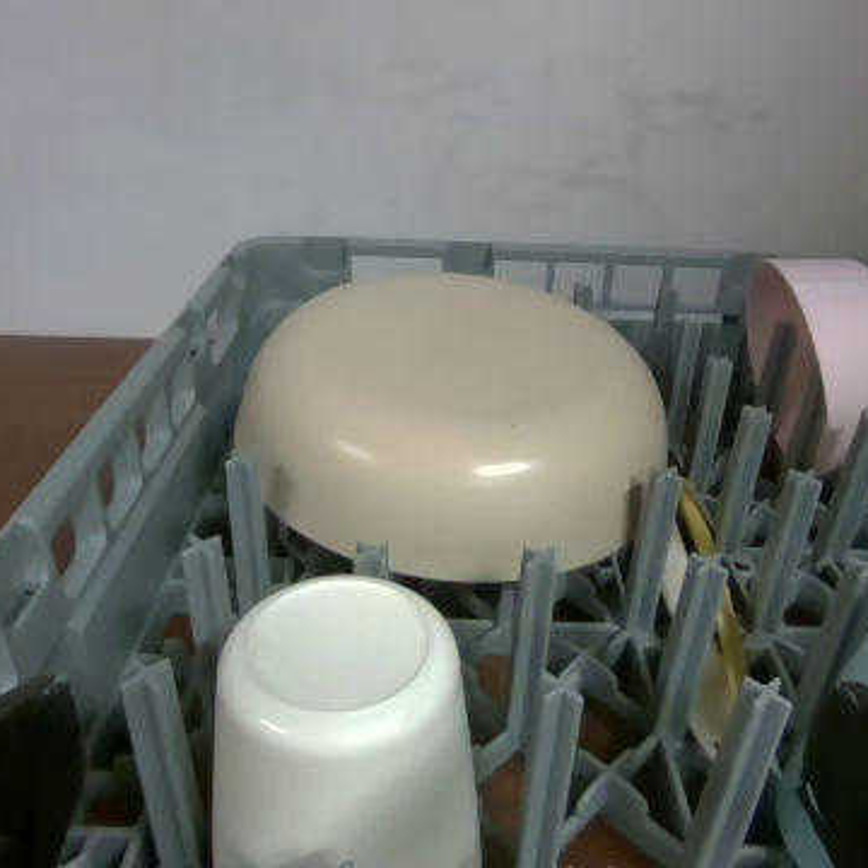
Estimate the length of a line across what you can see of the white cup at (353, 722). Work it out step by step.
Real span ≈ 5.7 cm
Edges: (218, 722), (466, 722)
Span in the image = 466 − 218 = 248 px
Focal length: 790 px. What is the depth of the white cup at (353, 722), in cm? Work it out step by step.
Depth = focal length × real span ÷ span in the image = 790 × 5.7 ÷ 248 = 18.2 cm
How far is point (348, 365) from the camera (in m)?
0.321
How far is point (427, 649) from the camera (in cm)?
18.8
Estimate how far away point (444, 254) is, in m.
0.516
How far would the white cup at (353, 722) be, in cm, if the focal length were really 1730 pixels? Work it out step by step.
Depth = focal length × real span ÷ span in the image = 1730 × 5.7 ÷ 248 = 39.8 cm
